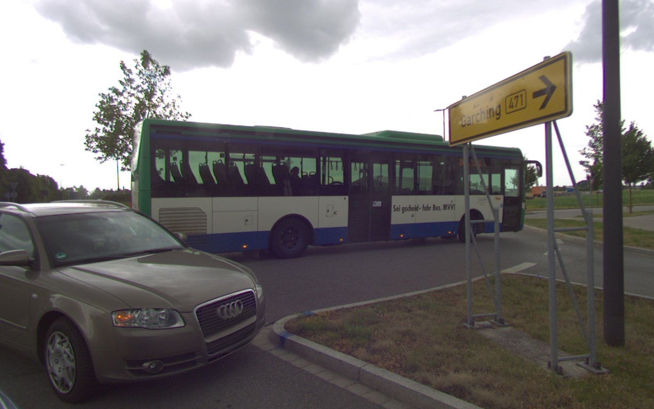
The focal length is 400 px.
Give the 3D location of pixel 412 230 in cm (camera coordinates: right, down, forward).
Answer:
(232, 68, 1091)

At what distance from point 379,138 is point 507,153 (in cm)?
494

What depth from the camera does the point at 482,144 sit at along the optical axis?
476 inches

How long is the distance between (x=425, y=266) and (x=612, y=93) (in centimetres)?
584

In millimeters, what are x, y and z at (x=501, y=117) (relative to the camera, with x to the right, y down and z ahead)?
(1587, -771, 3678)

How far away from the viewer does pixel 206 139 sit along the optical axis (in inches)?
323

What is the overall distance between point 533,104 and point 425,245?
8608 millimetres

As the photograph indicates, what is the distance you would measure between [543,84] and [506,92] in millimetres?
487

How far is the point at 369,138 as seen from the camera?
10.1m

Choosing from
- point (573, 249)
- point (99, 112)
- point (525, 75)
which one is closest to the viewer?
point (525, 75)

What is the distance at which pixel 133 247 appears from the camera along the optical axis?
4.01 metres

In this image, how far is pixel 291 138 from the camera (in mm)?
9094

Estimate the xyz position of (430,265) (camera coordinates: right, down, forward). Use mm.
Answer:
(2128, 1222, 8279)

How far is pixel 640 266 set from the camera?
8.31m

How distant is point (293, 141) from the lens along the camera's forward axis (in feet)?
29.9

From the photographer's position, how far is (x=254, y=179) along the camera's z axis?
881 centimetres

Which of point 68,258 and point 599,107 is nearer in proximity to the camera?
point 599,107

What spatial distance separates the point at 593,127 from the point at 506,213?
11.0 meters

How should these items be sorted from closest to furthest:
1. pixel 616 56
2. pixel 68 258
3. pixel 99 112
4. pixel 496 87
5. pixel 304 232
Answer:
pixel 616 56
pixel 496 87
pixel 68 258
pixel 304 232
pixel 99 112

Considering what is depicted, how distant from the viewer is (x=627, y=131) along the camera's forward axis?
2680 mm

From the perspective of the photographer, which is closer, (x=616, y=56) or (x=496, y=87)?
(x=616, y=56)

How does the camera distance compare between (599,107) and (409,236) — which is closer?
(599,107)

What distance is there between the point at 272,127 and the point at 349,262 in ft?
11.4
